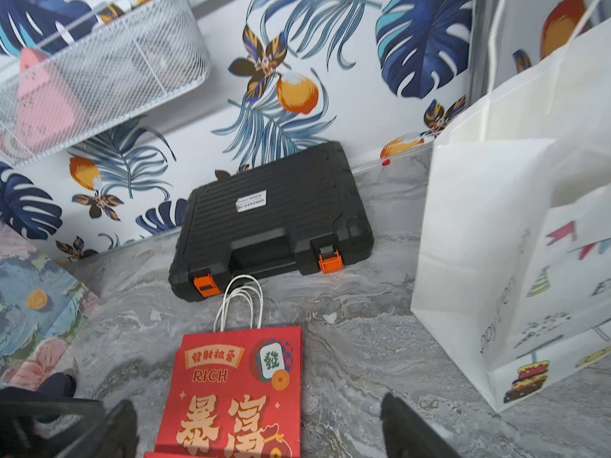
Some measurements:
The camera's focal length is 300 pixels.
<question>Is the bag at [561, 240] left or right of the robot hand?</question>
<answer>right</answer>
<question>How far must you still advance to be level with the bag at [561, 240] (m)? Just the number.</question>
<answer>0.104</answer>
